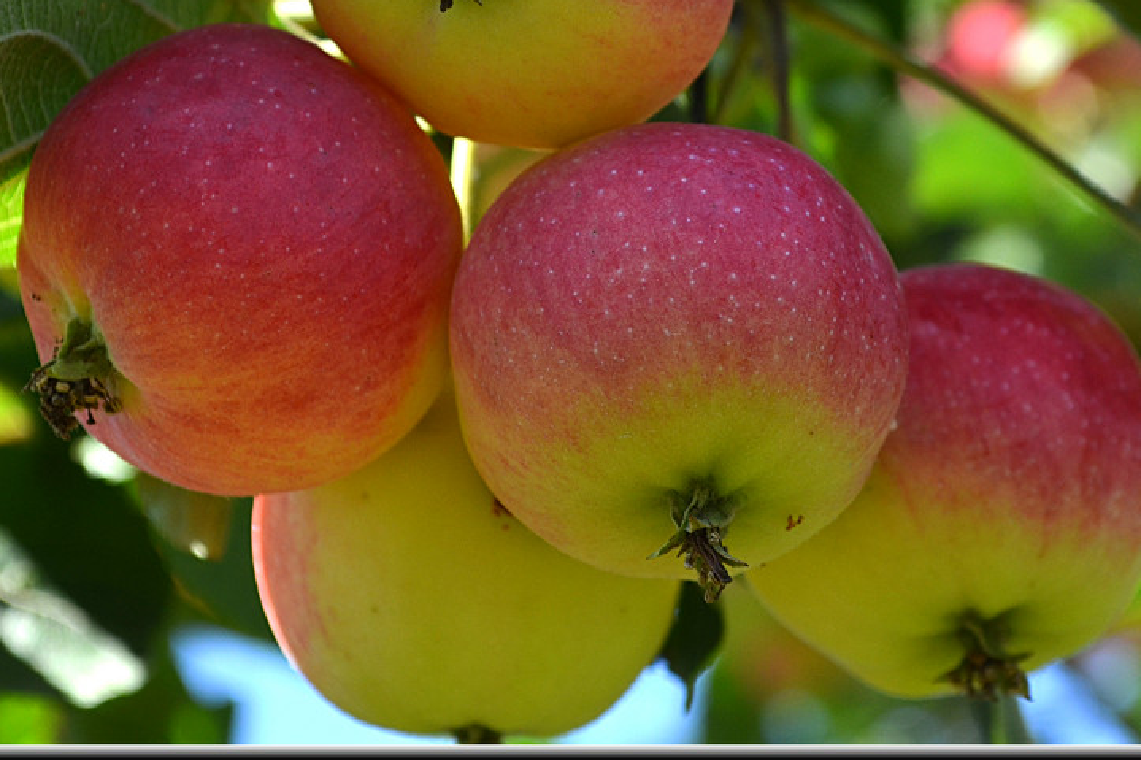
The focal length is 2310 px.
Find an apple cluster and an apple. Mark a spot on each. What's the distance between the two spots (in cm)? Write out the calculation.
Apple cluster: pixel (570, 297), depth ~ 22.2 cm
Apple: pixel (237, 261), depth ~ 22.4 cm
Difference in the image plane ~ 3.3 cm
Depth difference = 22.4 - 22.2 = 0.2 cm
Distance = sqrt(difference in the image plane**2 + depth difference**2) = sqrt(3.3**2 + 0.2**2) = 3.3 cm
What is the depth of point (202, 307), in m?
0.224
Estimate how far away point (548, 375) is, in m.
0.222
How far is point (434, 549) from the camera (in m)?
0.252
